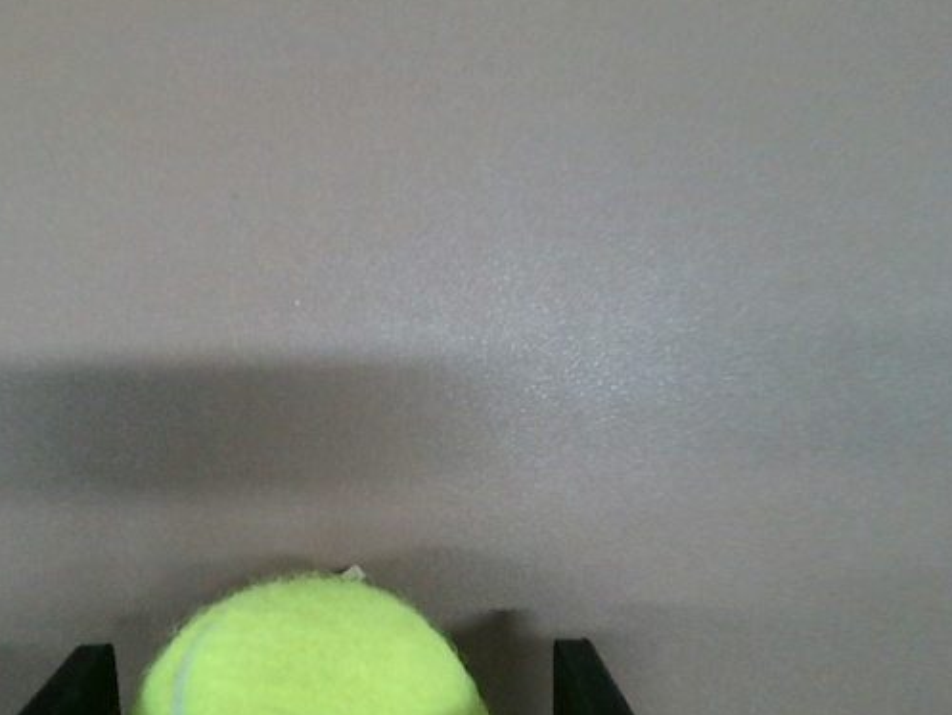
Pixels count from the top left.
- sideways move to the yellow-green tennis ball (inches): 0.1 left
